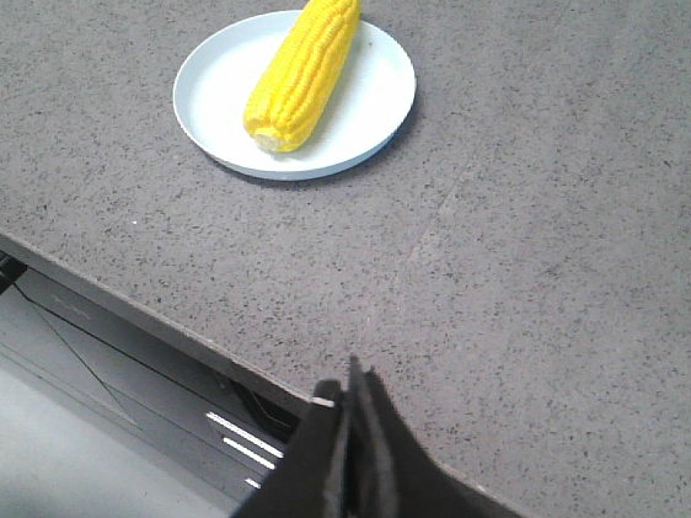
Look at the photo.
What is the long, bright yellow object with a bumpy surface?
It is an ear of corn, possibly a toy one.
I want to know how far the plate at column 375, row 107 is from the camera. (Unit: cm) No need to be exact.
47
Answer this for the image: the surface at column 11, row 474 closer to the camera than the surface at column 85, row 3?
Nope.
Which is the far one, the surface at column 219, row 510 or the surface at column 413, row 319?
surface at column 219, row 510
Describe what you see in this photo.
A speckled grey tabletop fills most of the view, with an ear of yellow corn resting on a round, pale dish near the top. Dark gripper parts poke in at the bottom, and a glossy grey floor shows past the table's edge at the lower left.
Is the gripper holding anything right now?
No, the gripper doesn't appear to be holding anything.
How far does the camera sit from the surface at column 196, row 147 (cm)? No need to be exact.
46
